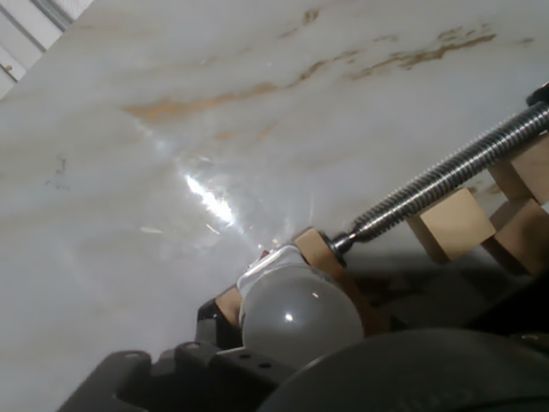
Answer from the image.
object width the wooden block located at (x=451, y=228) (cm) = 3.7
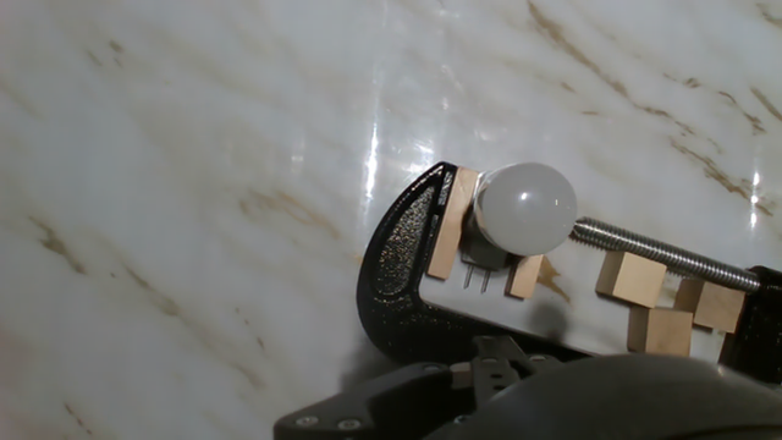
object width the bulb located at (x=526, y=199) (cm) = 5.2
